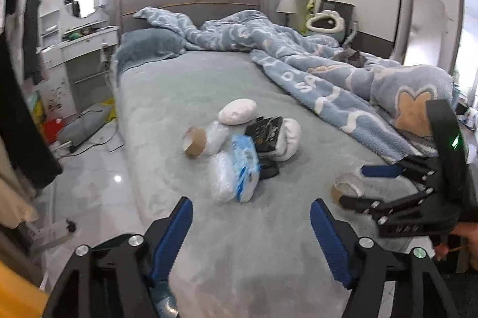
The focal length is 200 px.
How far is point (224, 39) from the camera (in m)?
0.989
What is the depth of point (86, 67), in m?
1.212
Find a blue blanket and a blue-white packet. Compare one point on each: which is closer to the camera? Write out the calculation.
Blue blanket: pixel (376, 100), depth: about 35.9 cm
Blue-white packet: pixel (247, 168), depth: about 22.4 cm
Comparison: 22.4 < 35.9
Closer: blue-white packet
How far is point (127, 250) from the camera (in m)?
0.062
